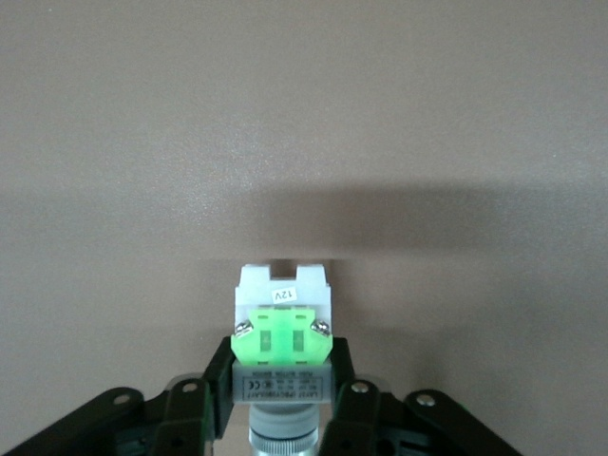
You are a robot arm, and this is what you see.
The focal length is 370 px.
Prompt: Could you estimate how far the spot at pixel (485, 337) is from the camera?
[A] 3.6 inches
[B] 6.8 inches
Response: B

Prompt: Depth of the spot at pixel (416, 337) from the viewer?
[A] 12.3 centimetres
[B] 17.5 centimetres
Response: B

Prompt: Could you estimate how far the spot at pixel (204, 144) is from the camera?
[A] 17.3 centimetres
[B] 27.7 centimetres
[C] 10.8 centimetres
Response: A

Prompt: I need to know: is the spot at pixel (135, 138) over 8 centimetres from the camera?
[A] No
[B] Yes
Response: B

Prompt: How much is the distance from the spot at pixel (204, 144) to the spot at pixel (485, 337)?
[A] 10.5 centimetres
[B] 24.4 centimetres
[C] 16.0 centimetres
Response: C

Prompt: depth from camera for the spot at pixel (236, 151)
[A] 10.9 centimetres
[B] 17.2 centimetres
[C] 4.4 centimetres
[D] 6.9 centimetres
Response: B

